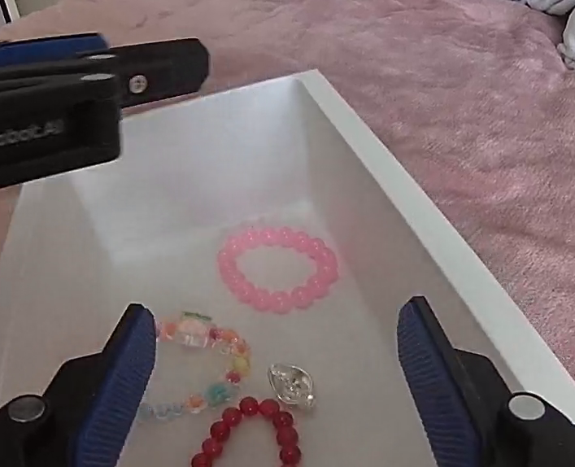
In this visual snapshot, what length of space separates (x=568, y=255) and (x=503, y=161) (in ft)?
0.349

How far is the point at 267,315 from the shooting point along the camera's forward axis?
0.290 m

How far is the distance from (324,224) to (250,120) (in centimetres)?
8.6

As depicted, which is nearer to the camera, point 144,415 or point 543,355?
point 543,355

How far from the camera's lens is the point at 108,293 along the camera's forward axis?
12.25 inches

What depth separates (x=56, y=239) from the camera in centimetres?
24.7

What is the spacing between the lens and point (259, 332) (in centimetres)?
28.1

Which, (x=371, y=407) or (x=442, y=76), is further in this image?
(x=442, y=76)

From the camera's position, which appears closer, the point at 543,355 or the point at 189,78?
the point at 543,355

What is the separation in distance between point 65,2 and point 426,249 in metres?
0.718

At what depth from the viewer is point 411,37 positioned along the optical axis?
1.778 feet

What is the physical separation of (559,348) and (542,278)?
0.159 ft

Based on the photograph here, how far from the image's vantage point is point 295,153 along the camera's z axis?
0.332 metres

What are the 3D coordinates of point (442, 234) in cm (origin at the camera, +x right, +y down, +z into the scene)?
(5.5, 0.1, 17.4)

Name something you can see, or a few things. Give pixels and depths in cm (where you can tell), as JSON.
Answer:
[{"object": "small silver charm", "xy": [294, 385], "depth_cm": 25.0}, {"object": "multicoloured bead bracelet", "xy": [198, 367]}, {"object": "pink bead bracelet", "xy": [279, 270]}]

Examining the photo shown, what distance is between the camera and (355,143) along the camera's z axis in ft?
0.756

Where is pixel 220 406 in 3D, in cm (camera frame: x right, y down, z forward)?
(-3.4, 8.9, 24.6)

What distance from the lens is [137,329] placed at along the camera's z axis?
110 millimetres
